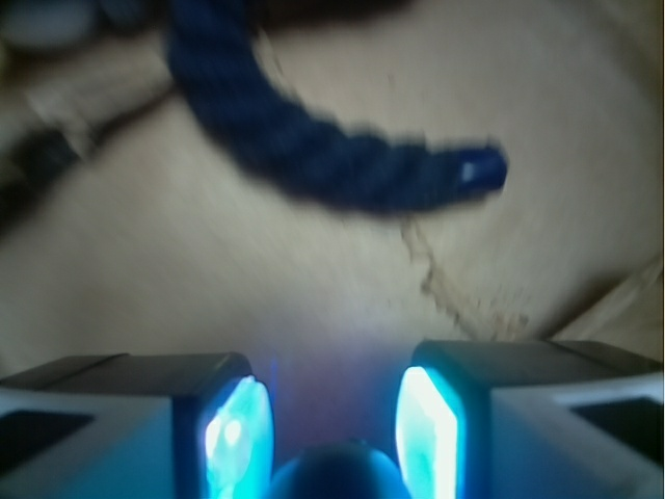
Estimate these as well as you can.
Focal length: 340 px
From where the picture was taken, the spot at [570, 105] is about 8 centimetres away.
The distance from the spot at [570, 105] to the spot at [394, 154] is 6 centimetres.
Judging by eye, the spot at [394, 154] is 7 centimetres from the camera.
The distance from the camera to the spot at [263, 228] is 8 centimetres.
Seen from the camera, the spot at [357, 51] lies at a depth of 9 centimetres.
Seen from the camera, the spot at [362, 113] lies at a depth of 9 centimetres.
The estimated distance from the spot at [357, 51] to the spot at [542, 84] is 5 centimetres.
